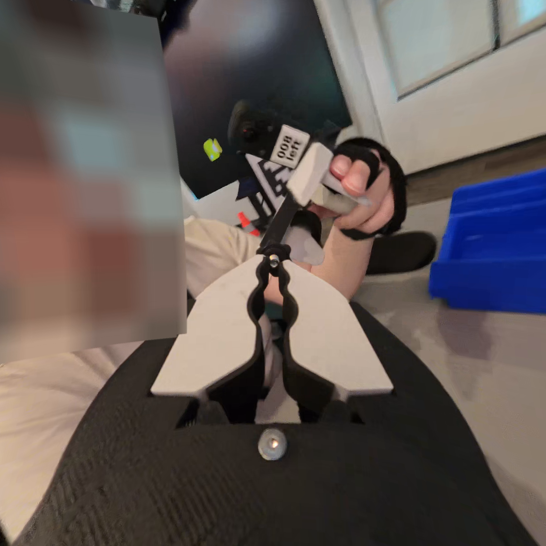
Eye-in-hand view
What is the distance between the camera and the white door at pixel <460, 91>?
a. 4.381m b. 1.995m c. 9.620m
b
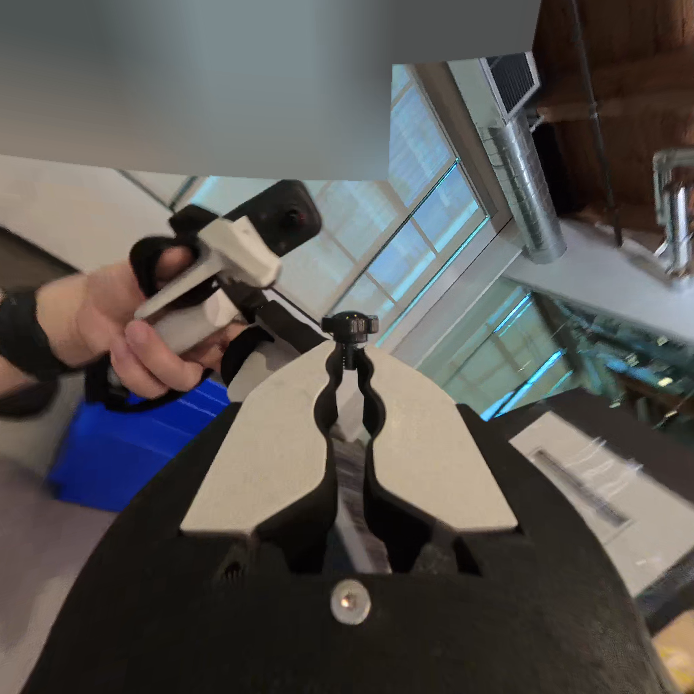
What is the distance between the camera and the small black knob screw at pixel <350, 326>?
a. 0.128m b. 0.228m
a
